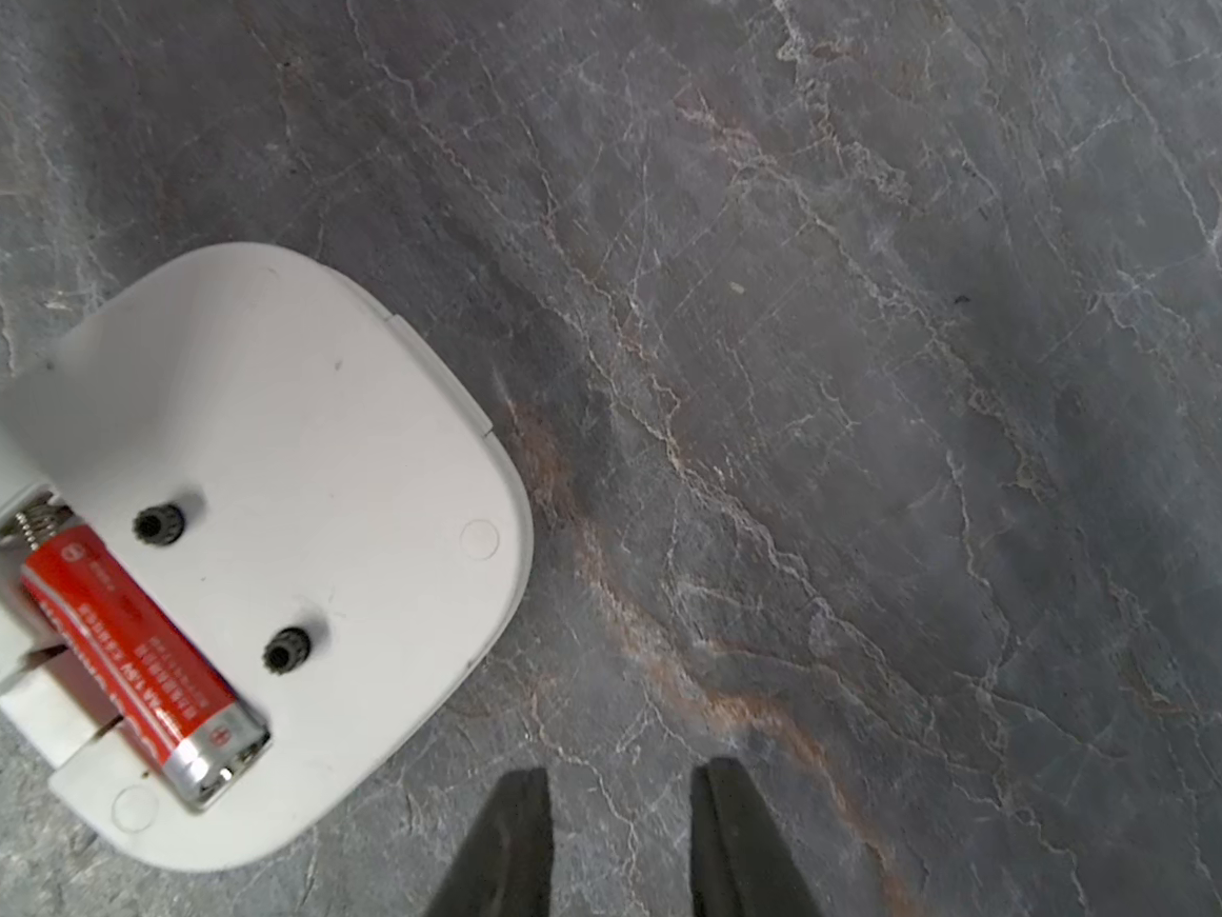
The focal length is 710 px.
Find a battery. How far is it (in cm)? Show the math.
Pixel: (198, 733)
Endpoints: (12, 521), (236, 776)
Size in pixels = √((236 − 12)² + (776 − 521)²) = 339 px
Physical size ≈ 5.7 cm
Depth = focal length × physical size / size in pixels = 710 × 5.7 / 339 = 11.9 cm
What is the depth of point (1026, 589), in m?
0.192
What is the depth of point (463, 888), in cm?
7.2
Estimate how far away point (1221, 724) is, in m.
0.198
